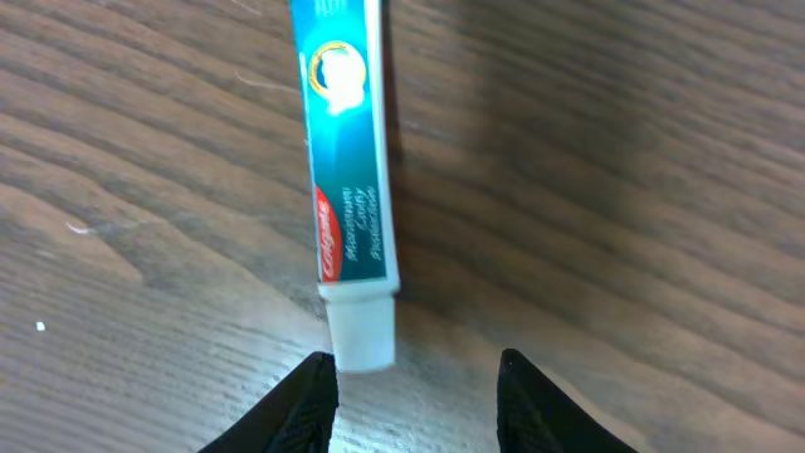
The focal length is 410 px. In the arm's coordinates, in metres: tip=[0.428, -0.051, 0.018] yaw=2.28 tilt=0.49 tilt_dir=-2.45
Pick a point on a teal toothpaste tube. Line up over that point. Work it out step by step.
Teal toothpaste tube: pixel (336, 24)
Spot straight below the gripper: (401, 342)
Offset right in the image ~ -0.017 m
Offset up in the image ~ 0.086 m
Image right, in the arm's axes = (cos(yaw), sin(yaw)) = (cos(2.28), sin(2.28)) = (-0.651, 0.759)
Image up, in the arm's axes = (-sin(yaw), cos(yaw)) = (-0.759, -0.651)
Move = offset right * image right + offset up * image up = -0.017 * (-0.651, 0.759) + 0.086 * (-0.759, -0.651) = (-0.054, -0.069) m
Target = tip + move = (0.428, -0.051) + (-0.054, -0.069) = (0.374, -0.120) m
Length of the move = sqrt((-0.054)**2 + (-0.069)**2) = 0.088 m
Lined up to begin with (within 0.02 m)? 0.088 >= 0.02, so no
